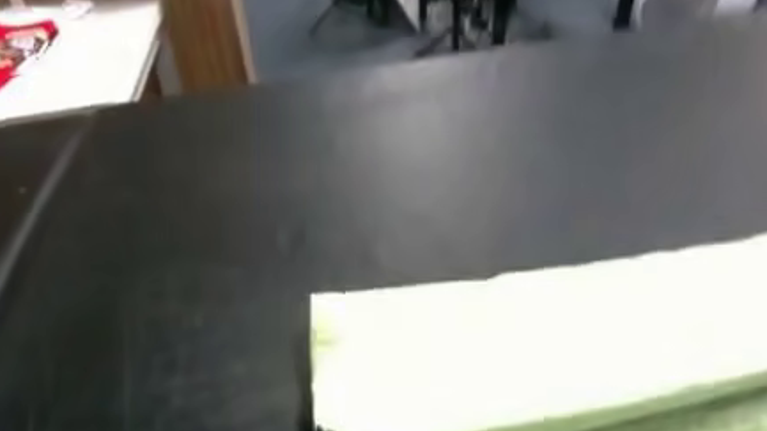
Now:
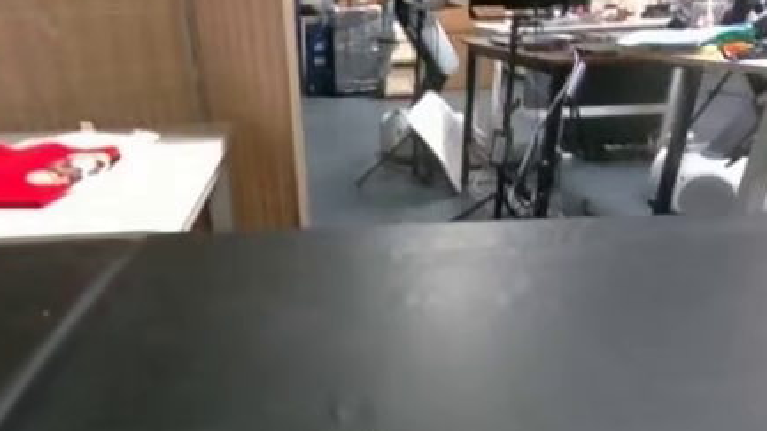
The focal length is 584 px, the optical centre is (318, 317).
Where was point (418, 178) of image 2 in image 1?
[374, 17]
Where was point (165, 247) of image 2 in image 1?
[120, 116]
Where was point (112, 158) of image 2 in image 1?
[50, 33]
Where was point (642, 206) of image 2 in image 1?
[602, 21]
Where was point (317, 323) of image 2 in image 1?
[259, 171]
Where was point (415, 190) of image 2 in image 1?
[371, 31]
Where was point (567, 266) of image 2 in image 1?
[477, 97]
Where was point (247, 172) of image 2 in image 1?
[187, 35]
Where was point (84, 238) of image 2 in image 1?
[39, 119]
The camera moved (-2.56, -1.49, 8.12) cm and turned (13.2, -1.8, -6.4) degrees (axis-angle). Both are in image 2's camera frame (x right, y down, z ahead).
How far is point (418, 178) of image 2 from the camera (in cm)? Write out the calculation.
Match in image 1: (374, 17)
Lens distortion: small
Without the rotation = (374, 17) rotated by (-13.2, 1.8, 6.4) degrees = (411, 179)
Parallax in x = 411 - 418 = -7 px, too small to triangulate
Depth by eye ~ 340.1 cm
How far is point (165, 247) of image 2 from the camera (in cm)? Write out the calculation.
Match in image 1: (120, 116)
Lens distortion: small
Without the rotation = (120, 116) rotated by (-13.2, 1.8, 6.4) degrees = (165, 241)
Parallax in y = 241 - 247 = -6 px, too small to triangulate
Depth by eye ~ 55.1 cm
